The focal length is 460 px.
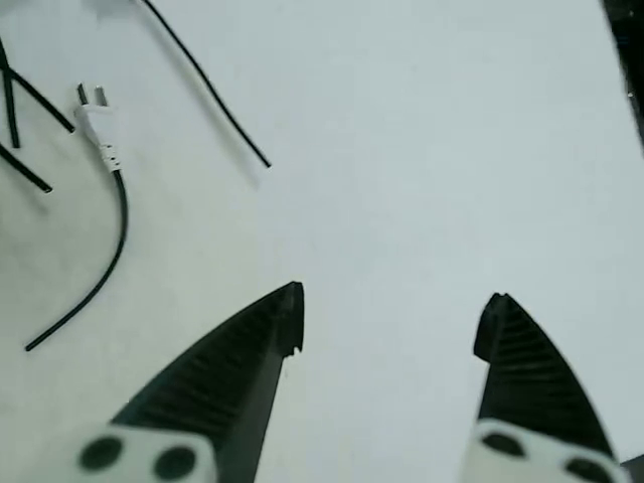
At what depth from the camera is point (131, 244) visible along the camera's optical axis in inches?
11.41

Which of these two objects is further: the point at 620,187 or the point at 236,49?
the point at 620,187

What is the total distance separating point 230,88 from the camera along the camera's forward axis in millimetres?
310

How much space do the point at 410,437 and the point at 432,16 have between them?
1.023 ft

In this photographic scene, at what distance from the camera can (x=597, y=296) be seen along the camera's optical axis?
14.65 inches

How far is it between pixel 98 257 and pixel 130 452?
0.782 ft

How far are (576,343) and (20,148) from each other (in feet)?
1.378

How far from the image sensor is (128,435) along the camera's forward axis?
76 millimetres

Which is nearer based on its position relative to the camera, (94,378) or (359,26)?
(94,378)

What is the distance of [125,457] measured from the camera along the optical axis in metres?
0.072

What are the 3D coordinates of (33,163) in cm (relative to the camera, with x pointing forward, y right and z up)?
(28.0, -17.3, 4.4)

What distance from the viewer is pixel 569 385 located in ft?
0.287

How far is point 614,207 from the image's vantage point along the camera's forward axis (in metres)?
0.380

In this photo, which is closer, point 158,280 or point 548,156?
point 158,280

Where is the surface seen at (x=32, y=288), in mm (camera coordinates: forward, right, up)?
(276, -171, -32)

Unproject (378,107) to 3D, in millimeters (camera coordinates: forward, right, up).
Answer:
(334, 45, 94)

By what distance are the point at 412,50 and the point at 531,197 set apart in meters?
0.147

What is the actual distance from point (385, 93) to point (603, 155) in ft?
0.639

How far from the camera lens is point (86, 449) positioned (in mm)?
73

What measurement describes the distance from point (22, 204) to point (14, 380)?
0.105 metres

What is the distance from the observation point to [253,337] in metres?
0.108
